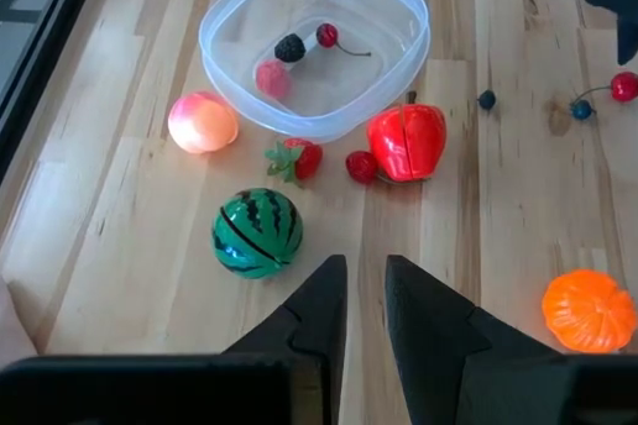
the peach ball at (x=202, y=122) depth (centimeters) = 31.0
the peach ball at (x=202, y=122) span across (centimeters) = 5.1
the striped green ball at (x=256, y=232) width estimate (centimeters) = 5.9
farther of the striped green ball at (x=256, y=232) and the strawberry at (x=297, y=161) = strawberry
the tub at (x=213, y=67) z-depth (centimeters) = 36.8
